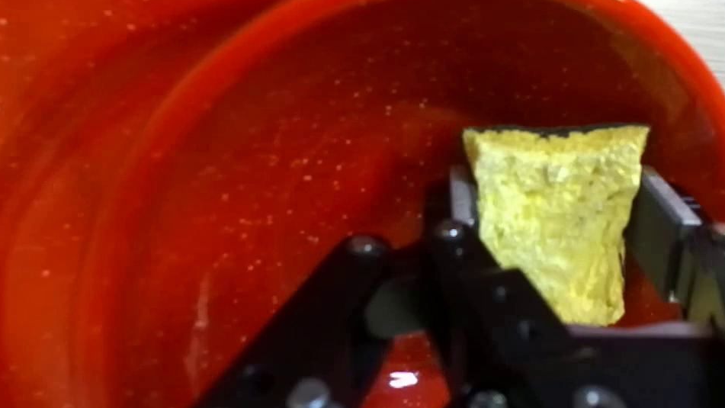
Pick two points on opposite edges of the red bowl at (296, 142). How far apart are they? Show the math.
Real size ≈ 15.7 cm
Opposite edges: (93, 239), (704, 65)
Size in pixels = sqrt((704 - 93)^2 + (239 - 65)^2) = 635 px
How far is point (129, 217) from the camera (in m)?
0.13
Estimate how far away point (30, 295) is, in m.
0.15
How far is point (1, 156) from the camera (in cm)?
13.4
